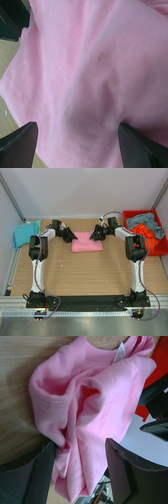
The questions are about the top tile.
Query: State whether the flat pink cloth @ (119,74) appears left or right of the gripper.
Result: Right
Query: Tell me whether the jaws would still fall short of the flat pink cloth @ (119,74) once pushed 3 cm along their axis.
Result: No
